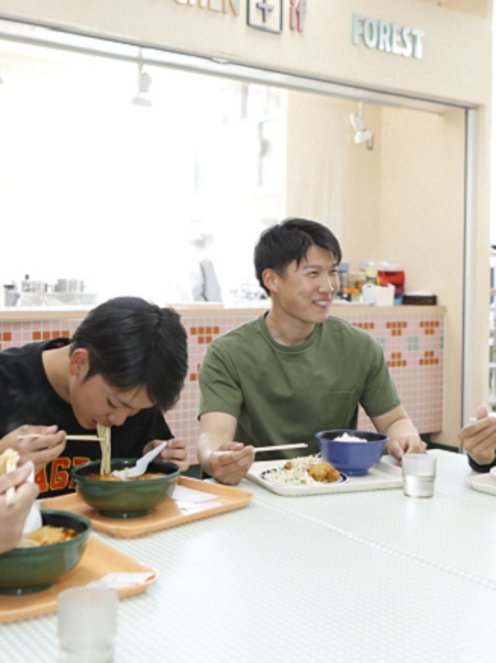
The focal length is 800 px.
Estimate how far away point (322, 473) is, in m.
1.824
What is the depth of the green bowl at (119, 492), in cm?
147.1
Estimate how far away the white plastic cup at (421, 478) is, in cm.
173.6
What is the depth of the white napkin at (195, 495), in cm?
167.0
